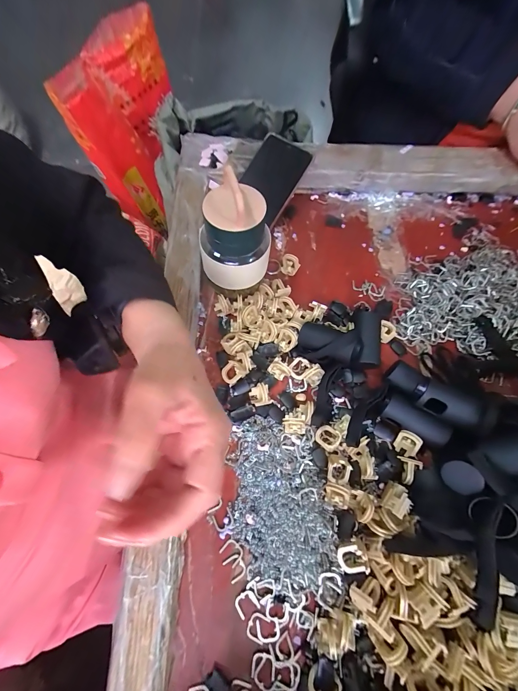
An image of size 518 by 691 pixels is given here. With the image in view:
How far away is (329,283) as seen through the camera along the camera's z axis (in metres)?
0.375

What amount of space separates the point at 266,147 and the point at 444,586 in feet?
1.785

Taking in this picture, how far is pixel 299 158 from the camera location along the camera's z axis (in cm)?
40.2

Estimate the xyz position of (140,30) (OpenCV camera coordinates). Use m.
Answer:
(-0.293, -0.768, 0.702)

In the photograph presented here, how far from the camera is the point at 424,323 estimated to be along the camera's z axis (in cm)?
33.8

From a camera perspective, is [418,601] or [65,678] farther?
[65,678]

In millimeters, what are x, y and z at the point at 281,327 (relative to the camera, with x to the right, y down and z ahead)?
(24, -19, 322)

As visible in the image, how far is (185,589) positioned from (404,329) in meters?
0.352

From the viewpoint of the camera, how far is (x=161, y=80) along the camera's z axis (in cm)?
77.7

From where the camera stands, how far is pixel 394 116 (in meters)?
0.571

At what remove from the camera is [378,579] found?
0.220m

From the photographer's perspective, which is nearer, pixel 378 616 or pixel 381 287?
pixel 378 616

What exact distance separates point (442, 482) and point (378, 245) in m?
0.305

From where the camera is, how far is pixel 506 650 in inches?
8.00

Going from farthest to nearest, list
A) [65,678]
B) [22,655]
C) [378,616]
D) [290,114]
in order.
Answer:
[290,114] > [65,678] > [22,655] > [378,616]

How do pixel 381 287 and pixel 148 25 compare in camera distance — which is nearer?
pixel 381 287

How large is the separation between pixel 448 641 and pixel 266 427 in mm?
213

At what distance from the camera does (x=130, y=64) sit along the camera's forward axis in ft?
2.373

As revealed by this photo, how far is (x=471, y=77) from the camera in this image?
15.93 inches

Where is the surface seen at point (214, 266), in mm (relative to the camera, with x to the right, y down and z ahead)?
(-49, -84, 298)

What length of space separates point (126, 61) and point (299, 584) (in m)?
1.112

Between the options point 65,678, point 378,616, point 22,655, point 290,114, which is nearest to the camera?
point 378,616

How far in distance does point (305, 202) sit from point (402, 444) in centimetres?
35.8
